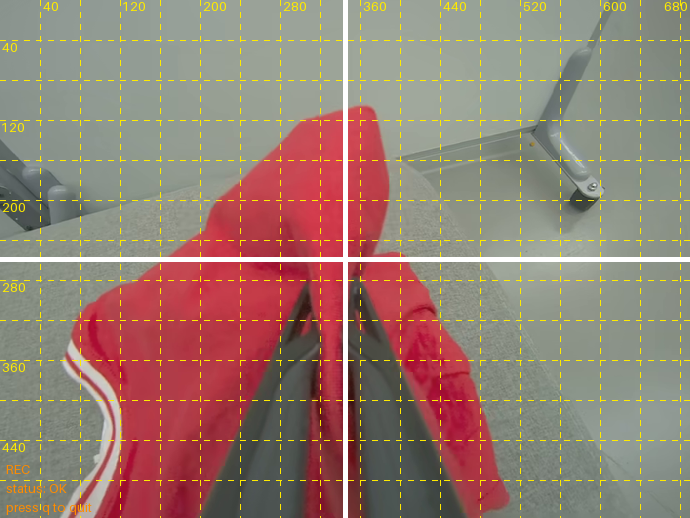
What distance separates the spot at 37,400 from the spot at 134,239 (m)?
Roughly 0.124m
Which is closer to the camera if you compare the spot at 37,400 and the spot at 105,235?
The spot at 37,400
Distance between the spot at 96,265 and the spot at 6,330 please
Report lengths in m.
Roughly 0.070m
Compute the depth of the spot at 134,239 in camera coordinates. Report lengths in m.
Roughly 0.265m
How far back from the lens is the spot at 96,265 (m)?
Roughly 0.250m
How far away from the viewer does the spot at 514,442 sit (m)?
Roughly 0.207m
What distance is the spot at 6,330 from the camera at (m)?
Roughly 0.218m
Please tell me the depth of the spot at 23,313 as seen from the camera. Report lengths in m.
Roughly 0.226m
